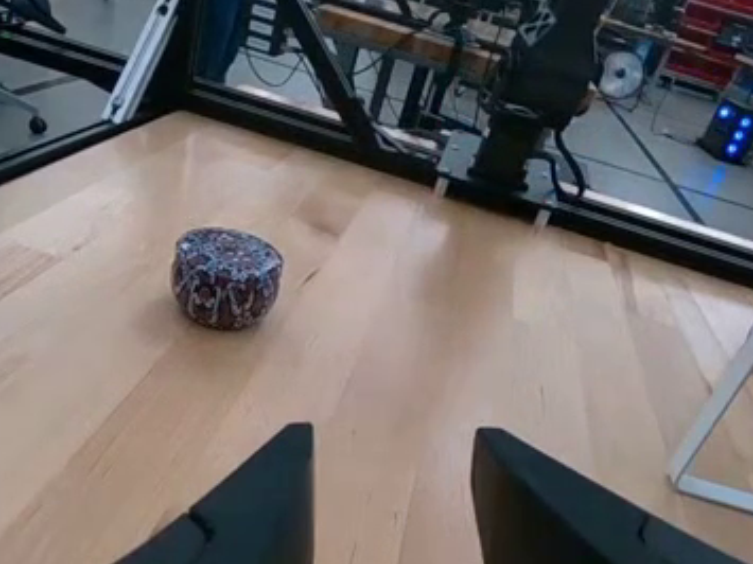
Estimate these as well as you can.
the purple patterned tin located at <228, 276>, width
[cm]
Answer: Approx. 5.8 centimeters
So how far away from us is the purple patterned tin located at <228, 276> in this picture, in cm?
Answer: Approx. 37.0 centimeters
